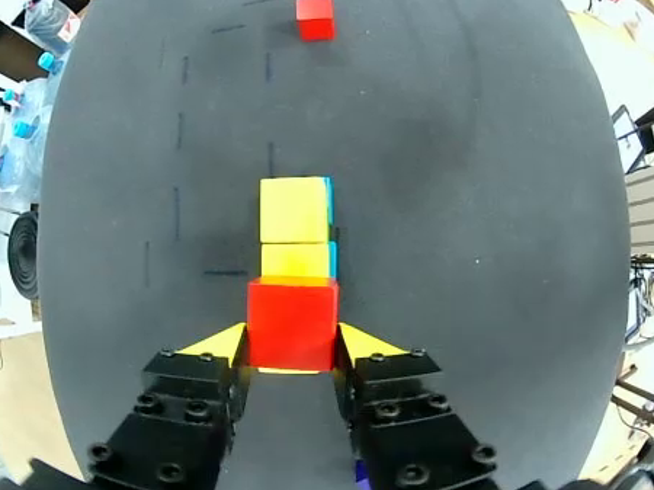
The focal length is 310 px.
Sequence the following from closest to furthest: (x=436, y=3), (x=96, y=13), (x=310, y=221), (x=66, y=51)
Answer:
(x=310, y=221)
(x=436, y=3)
(x=96, y=13)
(x=66, y=51)

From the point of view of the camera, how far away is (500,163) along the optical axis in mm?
223

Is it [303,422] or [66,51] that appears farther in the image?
[66,51]

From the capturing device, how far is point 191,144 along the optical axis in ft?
0.769

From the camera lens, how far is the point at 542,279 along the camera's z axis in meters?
0.220

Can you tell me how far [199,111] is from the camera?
23.5 cm

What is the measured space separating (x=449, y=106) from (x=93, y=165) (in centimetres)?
34.8

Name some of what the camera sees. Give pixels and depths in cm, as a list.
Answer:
- yellow cubes [294, 210]: 14.0 cm
- red cube [291, 322]: 11.1 cm

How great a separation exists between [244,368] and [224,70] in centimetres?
25.1

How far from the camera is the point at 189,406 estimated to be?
0.220ft

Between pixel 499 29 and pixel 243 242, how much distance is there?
0.331 meters

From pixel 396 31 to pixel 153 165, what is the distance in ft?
0.844

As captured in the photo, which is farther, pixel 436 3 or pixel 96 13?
pixel 96 13

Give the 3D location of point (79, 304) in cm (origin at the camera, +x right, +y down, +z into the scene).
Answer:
(-25.3, 7.2, 23.8)

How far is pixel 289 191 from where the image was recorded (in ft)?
0.461

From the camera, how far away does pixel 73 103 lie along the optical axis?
0.797 feet

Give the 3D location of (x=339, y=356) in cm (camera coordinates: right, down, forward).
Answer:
(0.5, 4.2, 11.0)

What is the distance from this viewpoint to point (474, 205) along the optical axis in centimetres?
22.4
